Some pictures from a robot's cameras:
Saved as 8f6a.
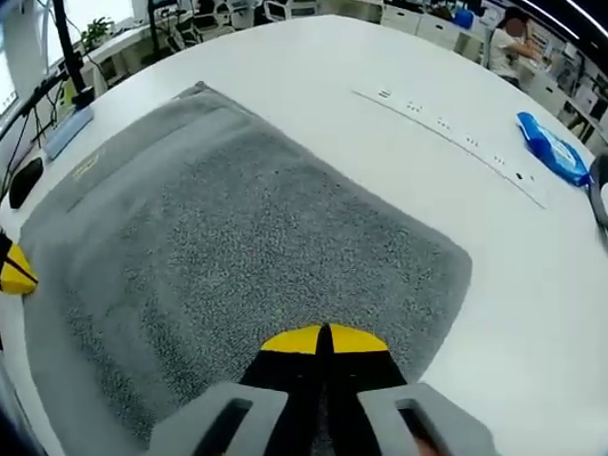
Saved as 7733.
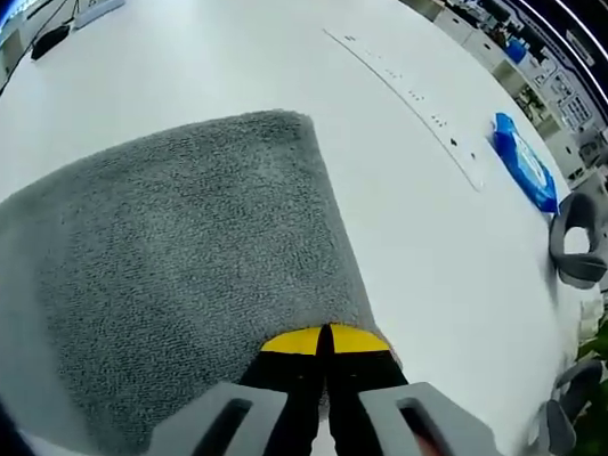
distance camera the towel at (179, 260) 107 millimetres.
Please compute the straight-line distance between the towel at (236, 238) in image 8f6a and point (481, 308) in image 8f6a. 173 millimetres.
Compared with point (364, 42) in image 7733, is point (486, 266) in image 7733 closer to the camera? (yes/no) Yes.
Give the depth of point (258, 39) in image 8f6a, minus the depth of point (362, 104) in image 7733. 212 millimetres.
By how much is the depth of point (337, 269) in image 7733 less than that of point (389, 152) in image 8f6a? 77 millimetres.
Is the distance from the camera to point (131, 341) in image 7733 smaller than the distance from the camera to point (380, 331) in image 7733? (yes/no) Yes.
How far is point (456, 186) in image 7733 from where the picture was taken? 196 millimetres.
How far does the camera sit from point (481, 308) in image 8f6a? 127 millimetres.
